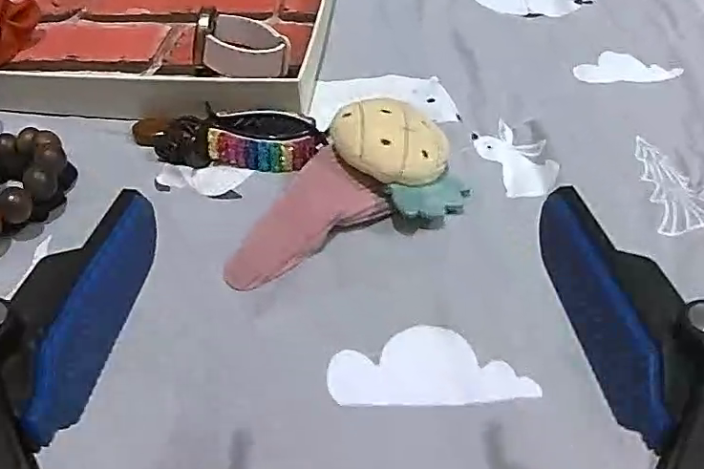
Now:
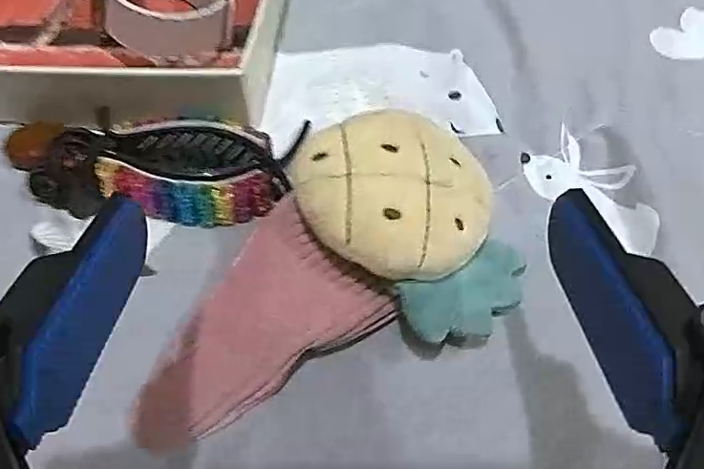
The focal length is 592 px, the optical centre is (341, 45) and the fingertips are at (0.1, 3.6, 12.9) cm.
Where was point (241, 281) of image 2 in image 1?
[297, 192]
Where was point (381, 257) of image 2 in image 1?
[379, 164]
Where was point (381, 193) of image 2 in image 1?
[380, 131]
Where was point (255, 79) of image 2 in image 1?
[305, 92]
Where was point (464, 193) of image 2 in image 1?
[428, 138]
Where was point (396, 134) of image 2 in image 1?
[390, 106]
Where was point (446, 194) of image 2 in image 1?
[417, 136]
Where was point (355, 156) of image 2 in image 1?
[366, 114]
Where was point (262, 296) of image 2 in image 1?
[310, 197]
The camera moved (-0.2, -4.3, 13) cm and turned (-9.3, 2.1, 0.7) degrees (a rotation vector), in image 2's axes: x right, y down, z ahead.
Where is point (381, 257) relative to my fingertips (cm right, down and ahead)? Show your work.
Match in image 1: (379, 164)
Lens distortion: small
With the camera's turn undone = (379, 164) rotated by (9.3, -2.1, -0.7) degrees = (358, 66)
Disparity in y = 66 - 257 = -191 px
Pixels from centre = 66 - 45 = 21 px
Depth = (focal length * move down - pixels from centre * move ahead) / disparity = (592 * (-4.3) - 21 * 13) / (-191) = (-2545.6 - 273) / (-191) = -2818.6 / (-191) = 14.8 cm
Right of the camera ~ 1.1 cm
Down from the camera ~ 5.6 cm
Offset = (right, down, depth) - fingertips = (1.1, 5.6, 14.8) - (0.1, 3.6, 12.9) = (1.0, 2.0, 1.9) cm
If I closed now, would that point be between the fingertips? no
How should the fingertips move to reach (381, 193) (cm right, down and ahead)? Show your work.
Match in image 1: (380, 131)
Lens distortion: small
With the camera's turn undone = (380, 131) rotated by (9.3, -2.1, -0.7) degrees = (358, 34)
Disparity in y = 34 - 193 = -159 px
Pixels from centre = 34 - 45 = -11 px
Depth = (focal length * move down - pixels from centre * move ahead) / disparity = (592 * (-4.3) - (-11) * 13) / (-159) = (-2545.6 - (-143)) / (-159) = -2402.6 / (-159) = 15.1 cm
Right of the camera = (x - centre x) * depth / focal length = (381 - 341) * 15.1 / 592 = 1.0 cm
Down from the camera = (y - centre y) * depth / focal length = (193 - 45) * 15.1 / 592 = 3.8 cm
Offset = (right, down, depth) - fingertips = (1.0, 3.8, 15.1) - (0.1, 3.6, 12.9) = (0.9, 0.2, 2.2) cm
If I closed now, would that point be between the fingertips? no
